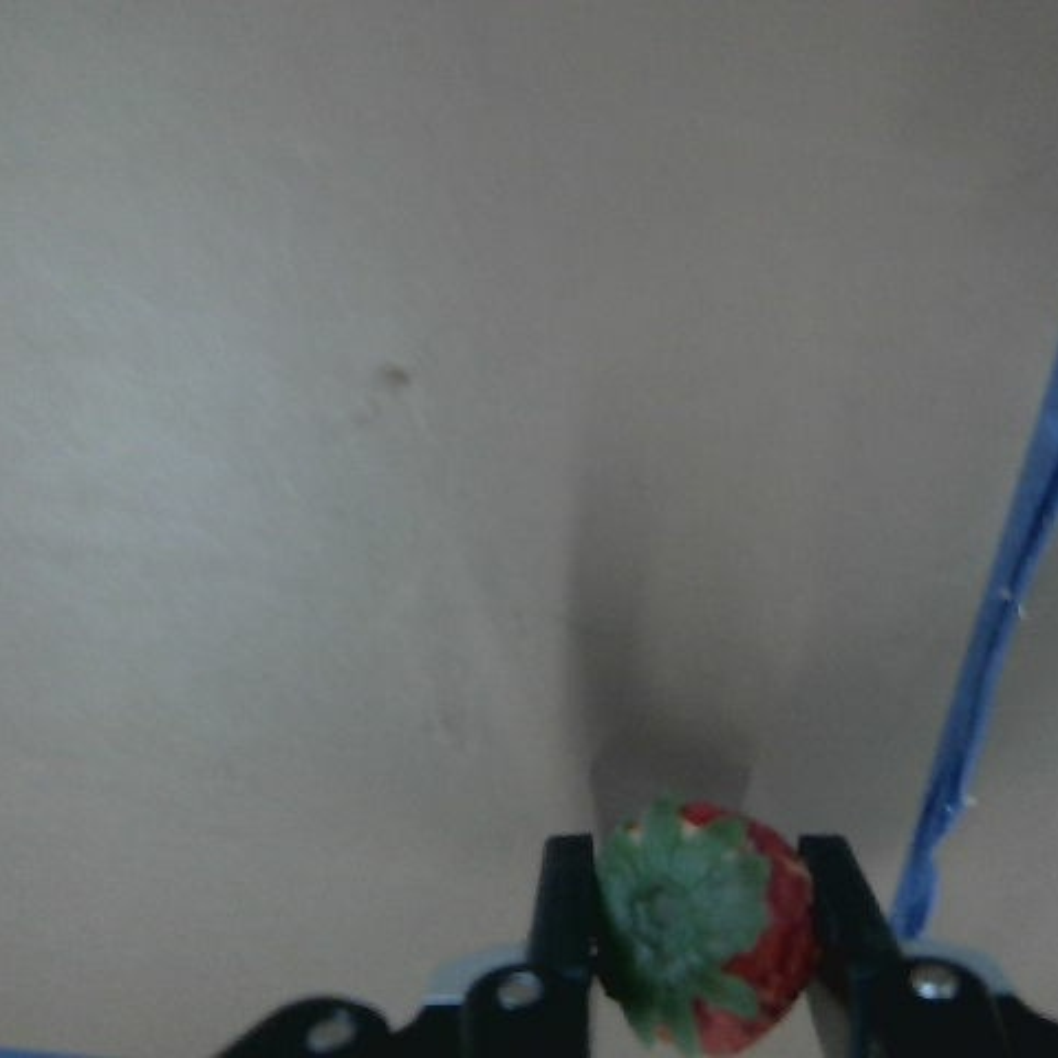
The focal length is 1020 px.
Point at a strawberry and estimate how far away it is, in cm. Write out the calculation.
Pixel: (710, 953)
Opposite edges: (601, 930), (813, 925)
Span in the image = sqrt((813 - 601)^2 + (930 - 925)^2) = 212 px
Actual span: about 2.8 cm
Depth = focal length * actual span / span in the image = 1020 * 2.8 / 212 = 13.5 cm
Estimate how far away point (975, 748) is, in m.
0.16
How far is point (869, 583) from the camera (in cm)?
14.8
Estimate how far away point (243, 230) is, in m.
0.13
